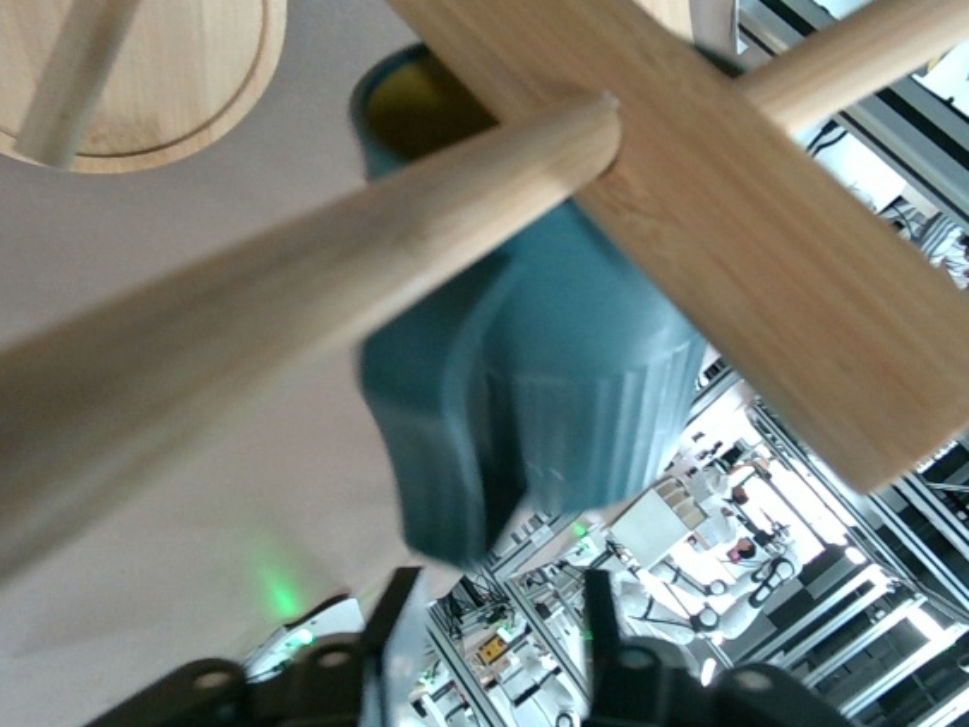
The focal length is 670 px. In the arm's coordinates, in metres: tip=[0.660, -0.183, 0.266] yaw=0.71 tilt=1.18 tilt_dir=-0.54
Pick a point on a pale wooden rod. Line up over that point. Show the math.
Pale wooden rod: pixel (105, 2)
Spot straight below the gripper: (72, 31)
Error right in the image ≈ 0.011 m
Error up in the image ≈ 0.084 m
Image right, in the arm's axes = (cos(yaw), sin(yaw)) = (cos(0.71), sin(0.71)) = (0.758, 0.652)
Image up, in the arm's axes = (-sin(yaw), cos(yaw)) = (-0.652, 0.758)
Move = error right * image right + error up * image up = 0.011 * (0.758, 0.652) + 0.084 * (-0.652, 0.758) = (-0.046, 0.071) m
New position = tip + move = (0.660, -0.183) + (-0.046, 0.071) = (0.614, -0.112) m
Length of the move = sqrt((-0.046)^2 + 0.071^2) = 0.085 m
Lined up before moving (within 0.02 m)? 0.085 >= 0.02, so no
